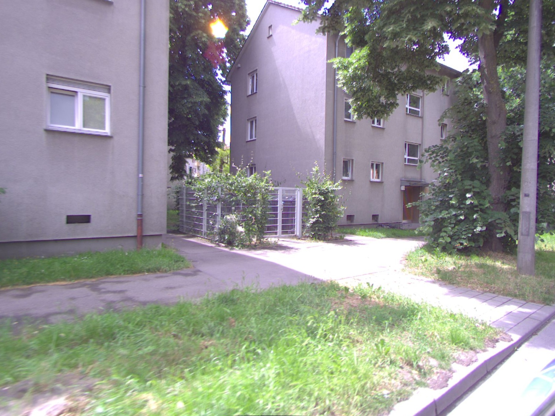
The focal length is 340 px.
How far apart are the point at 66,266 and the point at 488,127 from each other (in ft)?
32.5

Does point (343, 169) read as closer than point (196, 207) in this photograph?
No

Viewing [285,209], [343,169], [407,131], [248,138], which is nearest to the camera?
[285,209]

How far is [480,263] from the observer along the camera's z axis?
7.16m

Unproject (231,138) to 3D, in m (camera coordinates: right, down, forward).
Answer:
(-3.15, -4.56, 23.24)

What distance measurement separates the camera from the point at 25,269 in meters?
5.12

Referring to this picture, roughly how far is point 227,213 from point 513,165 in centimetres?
780

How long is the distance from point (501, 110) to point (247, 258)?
279 inches

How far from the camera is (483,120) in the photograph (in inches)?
353

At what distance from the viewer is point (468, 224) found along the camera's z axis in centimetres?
859

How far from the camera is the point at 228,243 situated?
1003 centimetres

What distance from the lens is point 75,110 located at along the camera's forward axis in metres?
7.17

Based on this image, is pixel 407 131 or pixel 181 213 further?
pixel 407 131

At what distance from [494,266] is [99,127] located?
340 inches

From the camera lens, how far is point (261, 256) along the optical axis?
7.93m

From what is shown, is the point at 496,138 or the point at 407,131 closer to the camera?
the point at 496,138

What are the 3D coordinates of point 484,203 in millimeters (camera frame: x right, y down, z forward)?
(5026, -102, 8478)

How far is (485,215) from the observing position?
813 centimetres

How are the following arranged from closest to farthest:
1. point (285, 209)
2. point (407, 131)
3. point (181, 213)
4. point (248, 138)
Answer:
1. point (285, 209)
2. point (181, 213)
3. point (407, 131)
4. point (248, 138)

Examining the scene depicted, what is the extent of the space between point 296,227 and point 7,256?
793cm

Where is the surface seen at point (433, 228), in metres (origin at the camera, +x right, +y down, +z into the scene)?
(4.01, 0.51, 8.93)

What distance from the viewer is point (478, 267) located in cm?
696

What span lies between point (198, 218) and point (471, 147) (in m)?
8.58
